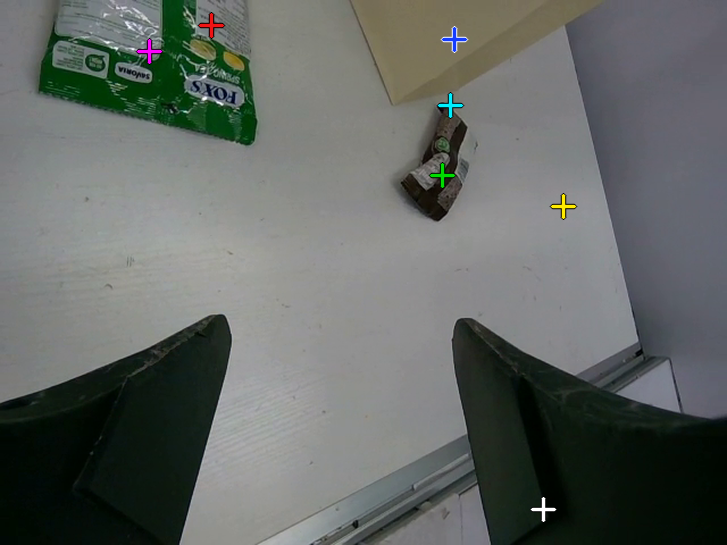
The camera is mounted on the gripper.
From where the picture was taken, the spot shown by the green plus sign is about 41.7 centimetres away.
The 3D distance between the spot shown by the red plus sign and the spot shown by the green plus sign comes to 22.6 centimetres.
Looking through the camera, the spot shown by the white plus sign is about 7.6 centimetres away.
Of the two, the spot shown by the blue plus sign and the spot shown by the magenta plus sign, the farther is the spot shown by the blue plus sign.
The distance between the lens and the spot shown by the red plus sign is 30.8 centimetres.
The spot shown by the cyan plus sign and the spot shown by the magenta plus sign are 31.1 centimetres apart.
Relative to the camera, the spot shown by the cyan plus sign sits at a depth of 48.2 centimetres.
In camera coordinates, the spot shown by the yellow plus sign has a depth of 58.5 centimetres.
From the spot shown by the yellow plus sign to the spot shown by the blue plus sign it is 31.9 centimetres.
